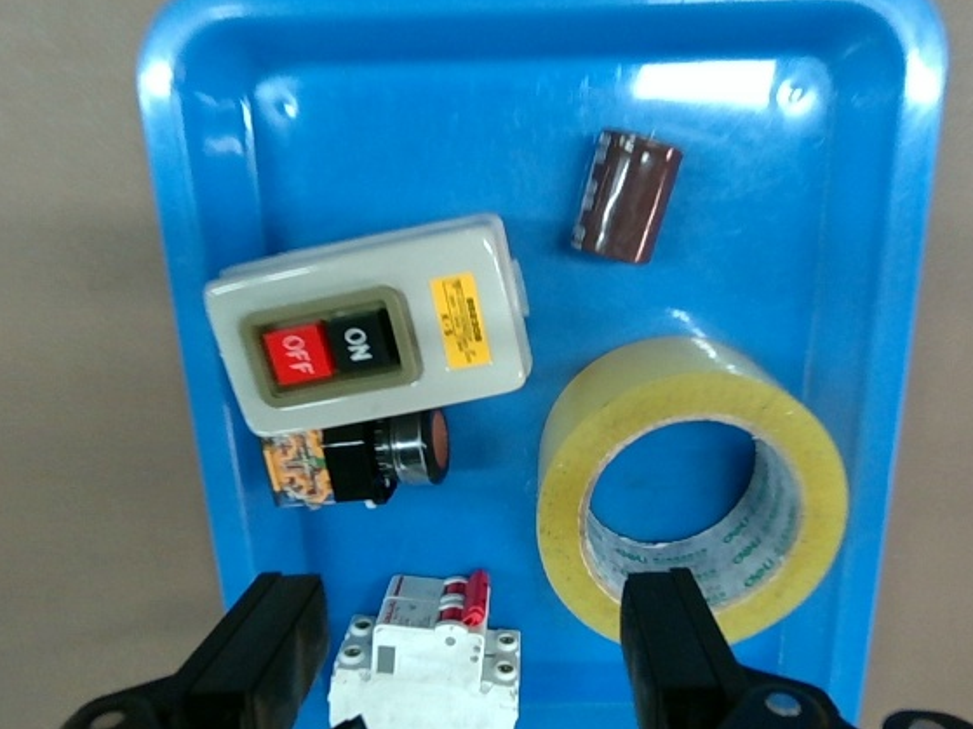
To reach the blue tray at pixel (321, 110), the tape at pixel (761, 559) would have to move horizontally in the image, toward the left.
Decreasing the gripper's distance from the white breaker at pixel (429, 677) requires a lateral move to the left.
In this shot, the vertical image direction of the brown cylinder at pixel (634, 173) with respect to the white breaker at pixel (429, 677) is up.
